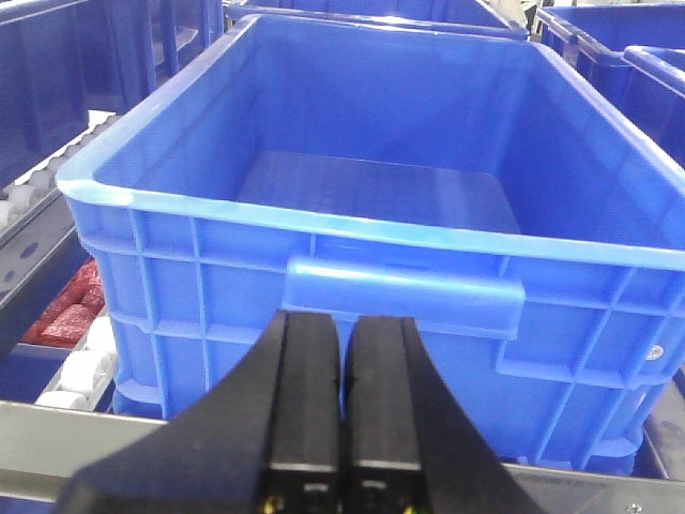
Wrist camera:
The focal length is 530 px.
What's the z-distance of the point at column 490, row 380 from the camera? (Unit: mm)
277
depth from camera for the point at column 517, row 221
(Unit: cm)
55.3
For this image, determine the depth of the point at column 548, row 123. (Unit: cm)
49.1
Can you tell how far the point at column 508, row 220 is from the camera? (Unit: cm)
55.8
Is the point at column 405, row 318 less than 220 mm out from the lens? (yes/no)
Yes.
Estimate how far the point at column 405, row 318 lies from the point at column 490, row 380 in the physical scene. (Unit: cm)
18.1
